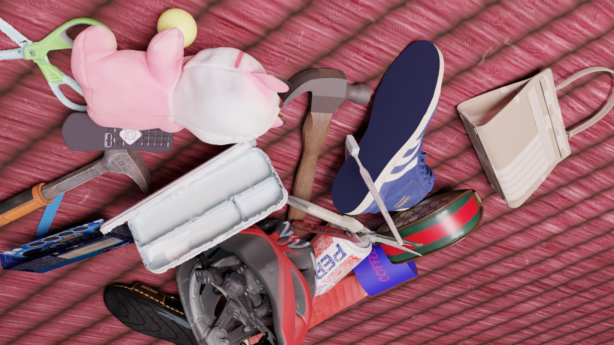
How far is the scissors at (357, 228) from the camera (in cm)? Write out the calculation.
Opposite edges: (287, 202), (421, 246)
Real size across the line of sight ≈ 19.2 cm
Size in pixels = √((421 - 287)² + (246 - 202)²) = 141 px
Focal length ≈ 440 px
Distance from the camera = focal length × real size / size in pixels = 440 × 19.2 / 141 = 59.9 cm
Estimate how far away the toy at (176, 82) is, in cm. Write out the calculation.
Opposite edges: (71, 54), (289, 89)
Real size across the line of sight ≈ 23.0 cm
Size in pixels = √((289 - 71)² + (89 - 54)²) = 221 px
Distance from the camera = focal length × real size / size in pixels = 440 × 23.0 / 221 = 45.8 cm
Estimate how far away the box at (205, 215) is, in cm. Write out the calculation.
Opposite edges: (101, 232), (255, 142)
Real size across the line of sight ≈ 21.5 cm
Size in pixels = √((255 - 101)² + (232 - 142)²) = 178 px
Distance from the camera = focal length × real size / size in pixels = 440 × 21.5 / 178 = 53.1 cm
